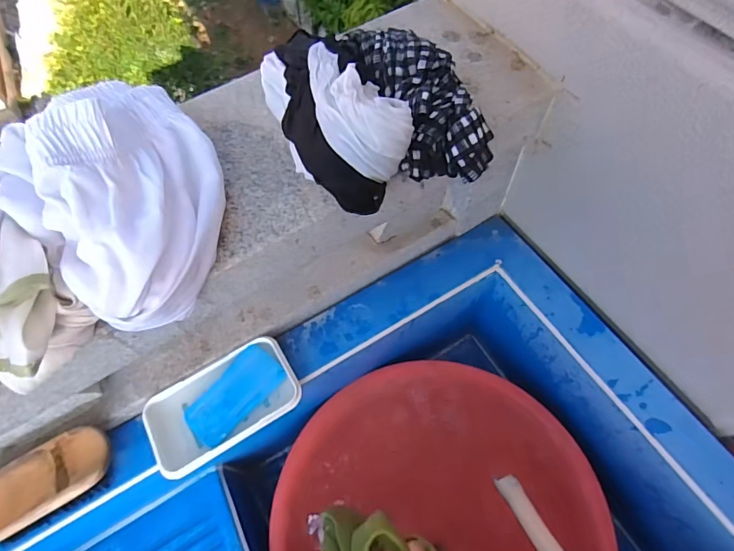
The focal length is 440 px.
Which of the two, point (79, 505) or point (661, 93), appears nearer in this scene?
point (661, 93)

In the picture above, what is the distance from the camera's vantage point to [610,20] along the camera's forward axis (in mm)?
323

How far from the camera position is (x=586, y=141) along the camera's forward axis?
39.7 cm

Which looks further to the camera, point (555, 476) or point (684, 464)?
point (555, 476)

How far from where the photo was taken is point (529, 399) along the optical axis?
549 millimetres

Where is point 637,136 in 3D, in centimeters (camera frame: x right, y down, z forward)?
(21.6, -11.1, 35.2)

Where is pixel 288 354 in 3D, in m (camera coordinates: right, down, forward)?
(-0.088, 0.088, 0.492)

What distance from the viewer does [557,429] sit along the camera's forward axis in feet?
1.74

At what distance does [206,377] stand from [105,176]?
0.26 meters

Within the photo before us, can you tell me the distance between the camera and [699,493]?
407mm

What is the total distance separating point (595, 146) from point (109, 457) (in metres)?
0.54

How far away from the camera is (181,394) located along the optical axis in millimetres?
464

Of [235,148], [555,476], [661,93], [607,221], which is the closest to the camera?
[661,93]

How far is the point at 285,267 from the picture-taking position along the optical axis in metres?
0.38

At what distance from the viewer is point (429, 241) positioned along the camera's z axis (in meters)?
0.54

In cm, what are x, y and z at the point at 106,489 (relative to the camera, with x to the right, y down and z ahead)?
(-25.2, 20.7, 42.8)

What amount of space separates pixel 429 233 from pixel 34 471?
18.35 inches

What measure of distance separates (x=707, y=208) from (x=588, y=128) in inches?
4.50

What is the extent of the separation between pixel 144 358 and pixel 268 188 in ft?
0.81

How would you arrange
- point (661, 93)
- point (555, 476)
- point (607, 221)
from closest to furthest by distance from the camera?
point (661, 93) → point (607, 221) → point (555, 476)

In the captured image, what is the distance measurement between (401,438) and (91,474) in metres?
0.33

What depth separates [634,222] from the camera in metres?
0.40

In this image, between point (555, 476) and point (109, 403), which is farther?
point (555, 476)
